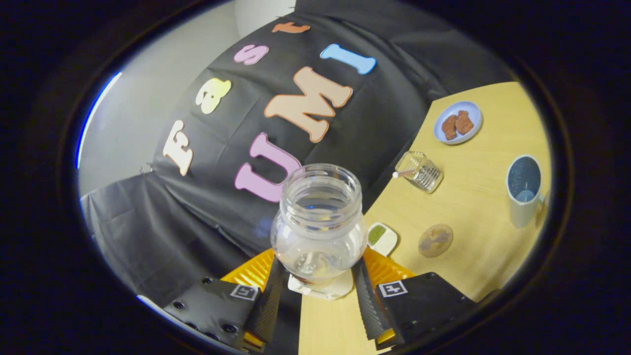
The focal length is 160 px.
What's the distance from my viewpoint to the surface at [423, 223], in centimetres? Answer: 31.6
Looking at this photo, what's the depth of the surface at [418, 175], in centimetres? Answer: 34.7
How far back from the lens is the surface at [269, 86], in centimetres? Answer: 61.6
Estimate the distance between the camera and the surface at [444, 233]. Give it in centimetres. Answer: 24.0
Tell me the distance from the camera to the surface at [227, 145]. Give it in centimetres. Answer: 66.4
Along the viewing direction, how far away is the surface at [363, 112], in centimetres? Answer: 66.1
